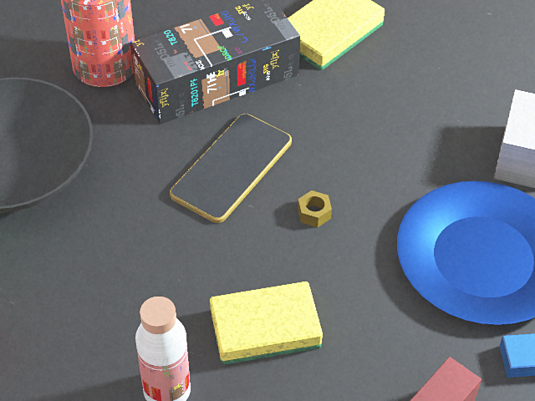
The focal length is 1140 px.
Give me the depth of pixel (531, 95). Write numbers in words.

one hundred twenty-three centimetres

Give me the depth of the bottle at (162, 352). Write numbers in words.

ninety-eight centimetres

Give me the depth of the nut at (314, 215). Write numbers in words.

one hundred eighteen centimetres

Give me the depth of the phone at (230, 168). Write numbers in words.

one hundred twenty-three centimetres

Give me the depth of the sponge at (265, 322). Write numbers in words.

one hundred nine centimetres

